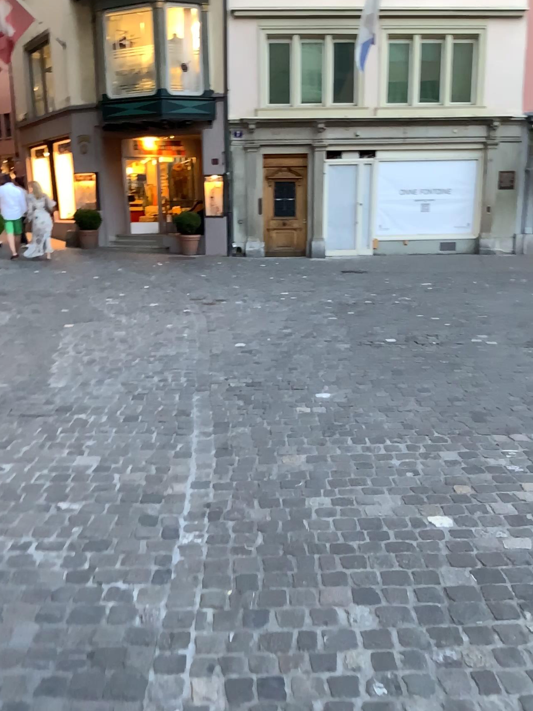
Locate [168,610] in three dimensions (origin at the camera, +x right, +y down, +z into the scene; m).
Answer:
(-0.32, 0.82, 2.15)

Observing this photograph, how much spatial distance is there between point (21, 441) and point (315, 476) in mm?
1594

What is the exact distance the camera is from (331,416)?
3988mm

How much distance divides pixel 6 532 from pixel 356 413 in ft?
7.02

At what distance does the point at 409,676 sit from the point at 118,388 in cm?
310

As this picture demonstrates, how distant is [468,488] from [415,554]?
0.63m

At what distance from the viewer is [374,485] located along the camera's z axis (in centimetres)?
304

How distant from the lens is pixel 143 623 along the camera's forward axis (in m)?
2.09

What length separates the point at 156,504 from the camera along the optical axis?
9.50ft

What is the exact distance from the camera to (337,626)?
2.06 m

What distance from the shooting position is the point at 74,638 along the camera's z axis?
202cm

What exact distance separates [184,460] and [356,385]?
1.61 metres

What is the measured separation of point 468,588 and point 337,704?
711 mm

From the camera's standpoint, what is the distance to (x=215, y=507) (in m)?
2.87

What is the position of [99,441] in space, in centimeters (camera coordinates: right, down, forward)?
(-90, 47, 359)

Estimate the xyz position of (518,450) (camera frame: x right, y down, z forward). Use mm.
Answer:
(1272, 484, 3395)

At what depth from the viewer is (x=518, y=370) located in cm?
483

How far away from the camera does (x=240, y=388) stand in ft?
14.9
